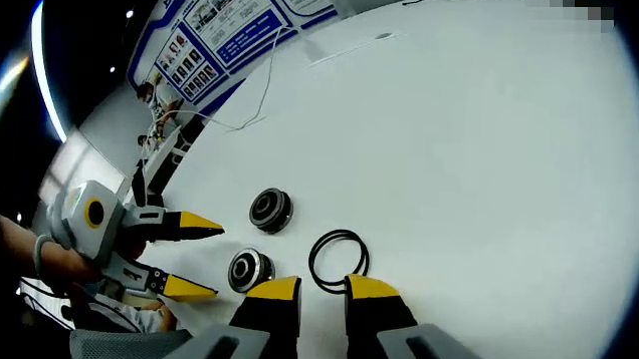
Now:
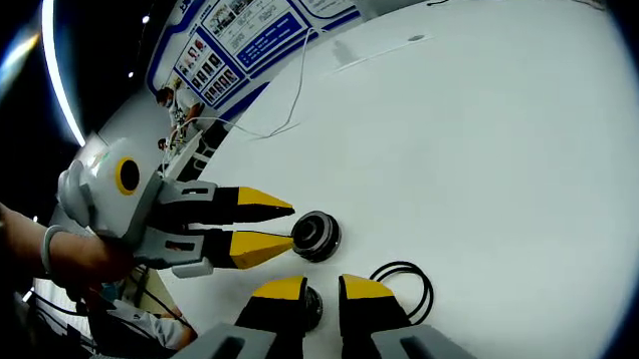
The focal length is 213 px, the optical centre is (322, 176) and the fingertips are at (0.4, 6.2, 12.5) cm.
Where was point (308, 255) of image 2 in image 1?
[262, 226]
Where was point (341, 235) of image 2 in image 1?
[293, 209]
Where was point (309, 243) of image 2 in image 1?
[263, 215]
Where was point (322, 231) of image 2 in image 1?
[274, 204]
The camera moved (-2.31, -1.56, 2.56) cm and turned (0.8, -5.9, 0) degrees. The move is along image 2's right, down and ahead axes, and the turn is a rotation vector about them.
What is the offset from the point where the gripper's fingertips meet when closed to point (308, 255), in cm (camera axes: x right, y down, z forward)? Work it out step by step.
In image 1: (262, 226)
Lens distortion: small
Corrected for the turn = (262, 226) rotated by (-0.8, 5.9, 0) degrees = (285, 228)
Shift in y = 228 − 255 = -27 px
Pixels from centre = 228 − 176 = 52 px
Depth = (focal length × move down − pixels from centre × move ahead) / shift = (213 × (-1.56) − 52 × 2.56) / (-27) = (-332.28 − 133.12) / (-27) = -465.4 / (-27) = 17.2 cm
Right of the camera ≈ -1.1 cm
Down from the camera ≈ 6.7 cm
From the fingertips = (right, down, depth) − fingertips = (-1.1, 6.7, 17.2) − (0.4, 6.2, 12.5) = (-1.5, 0.5, 4.7) cm
Between the fingers? no
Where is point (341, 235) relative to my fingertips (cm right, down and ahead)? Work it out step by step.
In image 1: (293, 209)
Lens distortion: small
Corrected for the turn = (293, 209) rotated by (-0.8, 5.9, 0) degrees = (315, 212)
Shift in x = 315 − 341 = -26 px
Pixels from centre = 315 − 322 = -7 px
Depth = (focal length × move right − pixels from centre × move ahead) / shift = (213 × (-2.31) − (-7) × 2.56) / (-26) = (-492.03 − (-17.92)) / (-26) = -474.11 / (-26) = 18.2 cm
Right of the camera ≈ 1.7 cm
Down from the camera ≈ 5.2 cm
From the fingertips = (right, down, depth) − fingertips = (1.7, 5.2, 18.2) − (0.4, 6.2, 12.5) = (1.3, -1.0, 5.7) cm
Between the fingers? no
